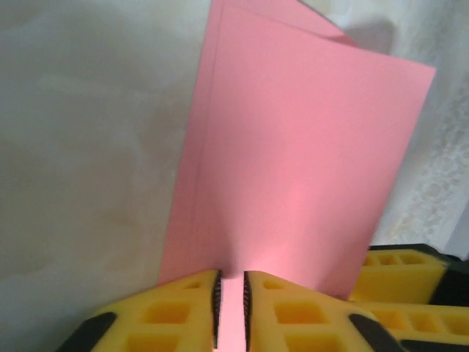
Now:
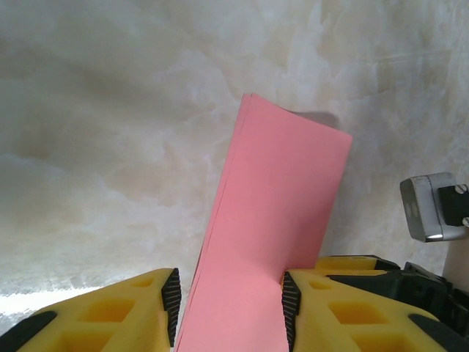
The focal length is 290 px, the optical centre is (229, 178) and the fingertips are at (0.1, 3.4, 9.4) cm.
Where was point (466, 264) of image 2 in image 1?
out of view
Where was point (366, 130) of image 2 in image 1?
[438, 47]
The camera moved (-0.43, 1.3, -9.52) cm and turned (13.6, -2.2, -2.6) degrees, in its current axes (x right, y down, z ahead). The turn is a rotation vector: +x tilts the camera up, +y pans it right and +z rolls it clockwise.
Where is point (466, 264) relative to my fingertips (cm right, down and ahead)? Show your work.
Same point in image 1: out of view, so can't triangulate
Estimated depth ≈ 15.5 cm
Right of the camera ≈ 12.9 cm
Down from the camera ≈ 4.7 cm
Offset = (right, down, depth) − fingertips = (12.9, 4.7, 15.5) − (0.1, 3.4, 9.4) = (12.8, 1.3, 6.1) cm
Between the fingers? no
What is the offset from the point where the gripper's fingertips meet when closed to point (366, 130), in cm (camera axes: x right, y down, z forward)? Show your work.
Same point in image 1: (438, 47)
Lens distortion: small
With the camera's turn undone = (438, 47) rotated by (-13.6, 2.2, 2.6) degrees = (444, 130)
Shift in x = 444 − 366 = 78 px
Pixels from centre = 444 − 229 = 215 px
Depth = (focal length × move right − pixels from centre × move ahead) ÷ shift = (290 × (-0.43) − 215 × (-9.52)) ÷ 78 = (-124.7 − (-2046.8)) ÷ 78 = 1922.1 ÷ 78 = 24.6 cm
Right of the camera ≈ 11.8 cm
Down from the camera ≈ -4.1 cm
Offset = (right, down, depth) − fingertips = (11.8, -4.1, 24.6) − (0.1, 3.4, 9.4) = (11.7, -7.5, 15.2) cm
Between the fingers? no
